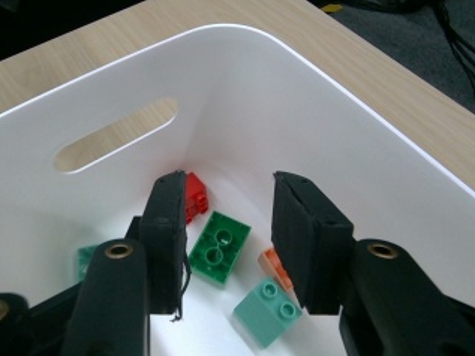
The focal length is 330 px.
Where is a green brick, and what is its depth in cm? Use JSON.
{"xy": [222, 246], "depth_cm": 23.6}
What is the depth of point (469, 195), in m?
0.124
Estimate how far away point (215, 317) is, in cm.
23.6
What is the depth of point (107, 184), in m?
0.227
